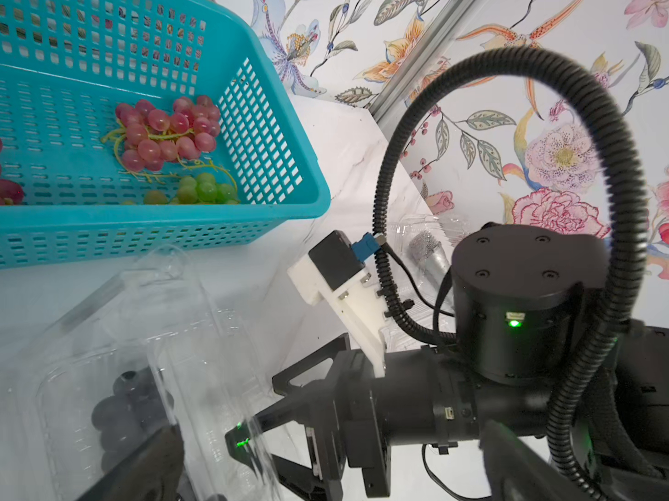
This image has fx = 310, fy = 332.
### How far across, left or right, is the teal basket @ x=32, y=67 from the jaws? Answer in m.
left: 0.281 m

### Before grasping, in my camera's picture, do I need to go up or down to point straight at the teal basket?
up

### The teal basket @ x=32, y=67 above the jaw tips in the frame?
yes

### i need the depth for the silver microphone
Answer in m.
about 0.499 m

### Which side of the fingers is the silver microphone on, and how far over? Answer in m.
right: 0.147 m

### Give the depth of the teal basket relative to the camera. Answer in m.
about 0.288 m

